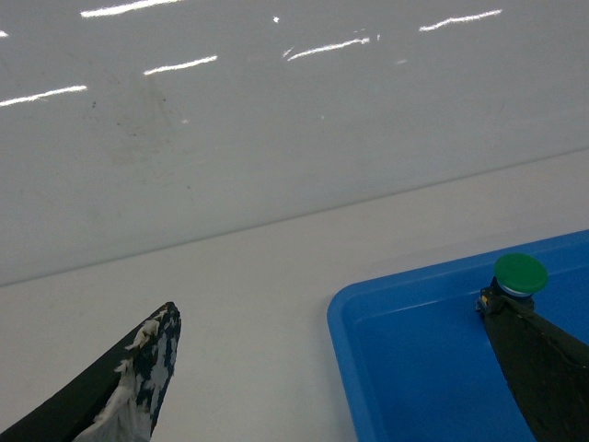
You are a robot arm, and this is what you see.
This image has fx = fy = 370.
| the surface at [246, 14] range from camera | 0.382 m |
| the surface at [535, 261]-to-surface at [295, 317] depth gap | 0.088 m |
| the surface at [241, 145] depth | 0.452 m |
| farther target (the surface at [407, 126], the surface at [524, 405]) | the surface at [407, 126] |
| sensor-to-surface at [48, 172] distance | 0.429 m |
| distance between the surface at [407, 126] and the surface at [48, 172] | 0.436 m |
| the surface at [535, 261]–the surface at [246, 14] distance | 0.359 m |
